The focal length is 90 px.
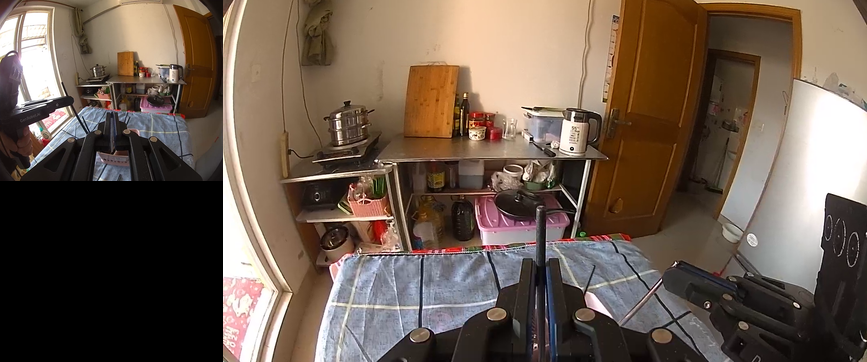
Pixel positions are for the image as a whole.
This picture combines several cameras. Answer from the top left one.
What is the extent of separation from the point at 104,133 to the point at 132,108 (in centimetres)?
170.9

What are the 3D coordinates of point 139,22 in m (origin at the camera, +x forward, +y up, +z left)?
(1.073, 1.263, -0.510)

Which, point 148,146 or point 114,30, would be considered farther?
point 114,30

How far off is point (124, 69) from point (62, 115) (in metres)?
1.720

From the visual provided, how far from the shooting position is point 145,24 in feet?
3.453

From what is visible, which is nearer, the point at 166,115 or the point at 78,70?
the point at 166,115

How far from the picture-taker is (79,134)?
44.3 centimetres

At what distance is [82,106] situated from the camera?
1761mm

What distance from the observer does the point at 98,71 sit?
1.434 meters

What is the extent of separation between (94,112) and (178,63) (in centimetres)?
156.1

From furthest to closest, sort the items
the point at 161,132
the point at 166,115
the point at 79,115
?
the point at 79,115, the point at 166,115, the point at 161,132

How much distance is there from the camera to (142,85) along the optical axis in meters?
1.419

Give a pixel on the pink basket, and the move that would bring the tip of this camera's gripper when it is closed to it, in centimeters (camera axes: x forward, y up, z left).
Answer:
(115, 160), offset (11.5, -20.9, -1.7)

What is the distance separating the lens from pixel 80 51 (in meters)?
1.522

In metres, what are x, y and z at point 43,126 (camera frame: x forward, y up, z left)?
(0.981, -0.527, 1.073)

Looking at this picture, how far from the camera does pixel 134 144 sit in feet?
0.197

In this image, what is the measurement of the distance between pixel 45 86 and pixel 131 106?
3817 mm

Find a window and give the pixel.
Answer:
(32, 62)

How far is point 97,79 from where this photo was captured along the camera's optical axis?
137.3 cm
